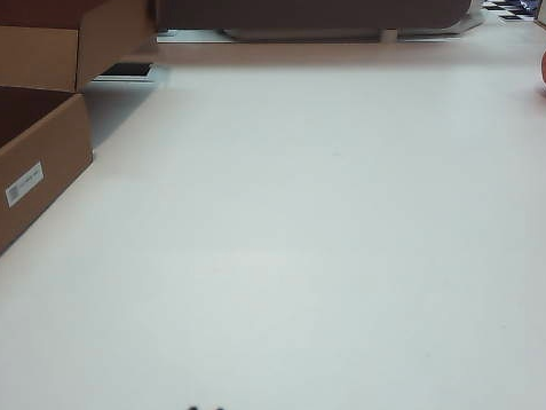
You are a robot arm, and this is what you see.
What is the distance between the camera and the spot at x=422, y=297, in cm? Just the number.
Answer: 31.2
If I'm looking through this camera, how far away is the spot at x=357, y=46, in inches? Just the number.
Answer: 29.1
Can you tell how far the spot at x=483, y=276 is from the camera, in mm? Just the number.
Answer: 329
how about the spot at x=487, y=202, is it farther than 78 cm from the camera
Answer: no
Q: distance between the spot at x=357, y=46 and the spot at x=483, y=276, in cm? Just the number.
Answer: 48.9
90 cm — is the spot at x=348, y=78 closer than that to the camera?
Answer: yes
